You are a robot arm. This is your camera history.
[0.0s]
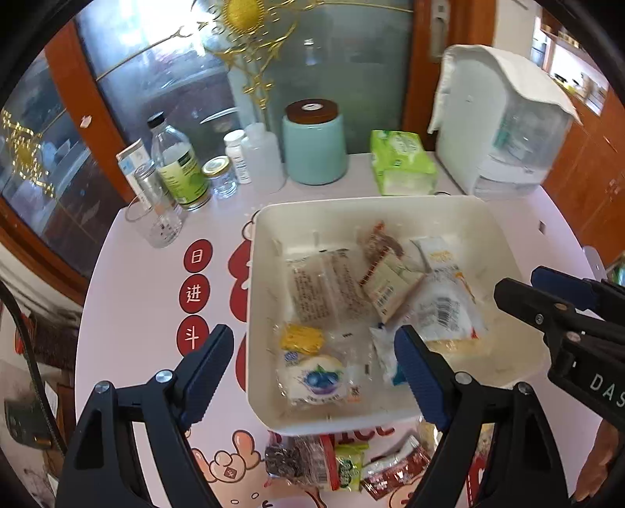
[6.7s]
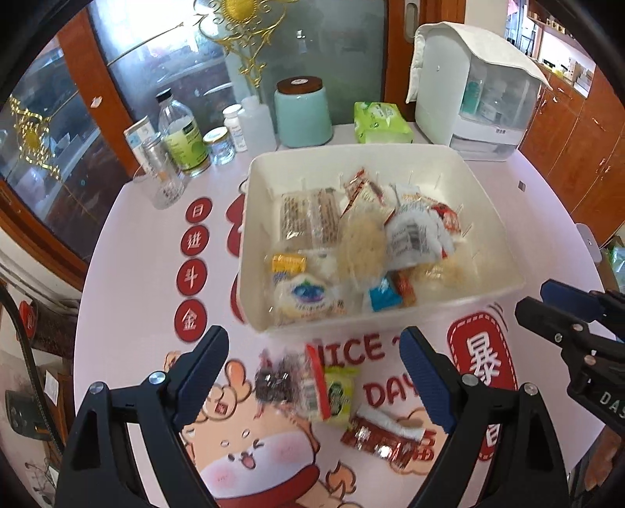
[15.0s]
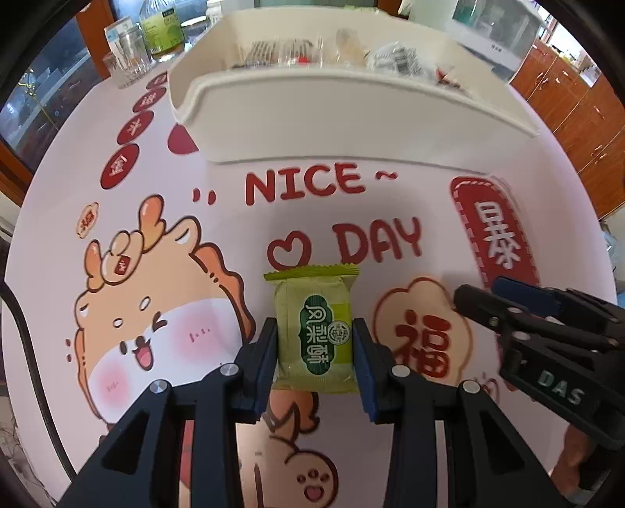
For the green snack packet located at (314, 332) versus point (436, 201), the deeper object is point (436, 201).
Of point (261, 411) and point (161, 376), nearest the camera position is point (261, 411).
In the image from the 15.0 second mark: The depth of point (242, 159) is 0.172 metres.
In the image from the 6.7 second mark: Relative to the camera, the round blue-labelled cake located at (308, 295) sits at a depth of 0.249 metres.
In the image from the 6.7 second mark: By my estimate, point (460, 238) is 0.310 metres from the camera.
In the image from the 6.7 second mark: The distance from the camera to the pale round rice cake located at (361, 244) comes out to 0.243 metres.
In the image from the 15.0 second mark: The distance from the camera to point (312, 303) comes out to 0.112 metres.
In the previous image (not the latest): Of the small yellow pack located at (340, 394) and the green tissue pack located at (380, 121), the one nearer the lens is the small yellow pack.
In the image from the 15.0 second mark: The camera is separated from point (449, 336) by 0.145 metres.
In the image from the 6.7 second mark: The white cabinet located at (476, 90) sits 0.310 metres from the camera.
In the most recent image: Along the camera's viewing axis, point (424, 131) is 0.144 metres out.
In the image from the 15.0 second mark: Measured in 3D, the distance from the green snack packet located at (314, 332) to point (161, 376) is 0.113 metres.
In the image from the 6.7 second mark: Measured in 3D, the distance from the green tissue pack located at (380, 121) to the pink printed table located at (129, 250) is 0.530 metres.
